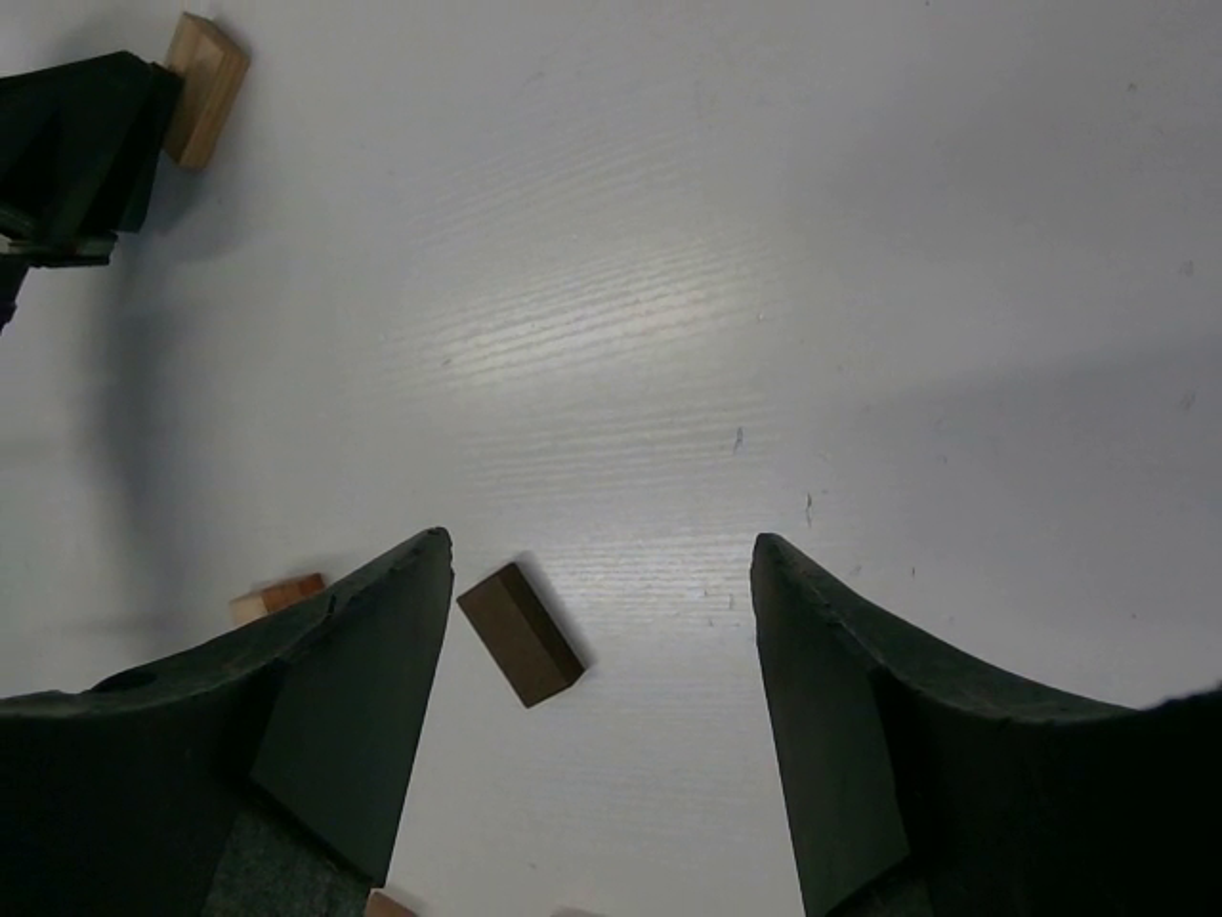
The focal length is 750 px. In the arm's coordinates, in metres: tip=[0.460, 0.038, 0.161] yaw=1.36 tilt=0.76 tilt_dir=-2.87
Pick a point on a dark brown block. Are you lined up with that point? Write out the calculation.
Dark brown block: at (503, 606)
Where the gripper would land if lowered vertically: (775, 426)
Offset right in the picture ≈ -0.115 m
Offset up in the picture ≈ -0.086 m
Picture right, in the arm's axes = (cos(yaw), sin(yaw)) = (cos(1.36), sin(1.36)) = (0.209, 0.978)
Picture up, in the arm's axes = (-sin(yaw), cos(yaw)) = (-0.978, 0.209)
Move = offset right * picture right + offset up * picture up = -0.115 * (0.209, 0.978) + (-0.086) * (-0.978, 0.209) = (0.060, -0.130) m
New position = tip + move = (0.460, 0.038) + (0.060, -0.130) = (0.520, -0.092) m
Distance to move = sqrt(0.060^2 + (-0.130)^2) = 0.143 m
Lined up (within 0.02 m)? 0.143 >= 0.02, so no
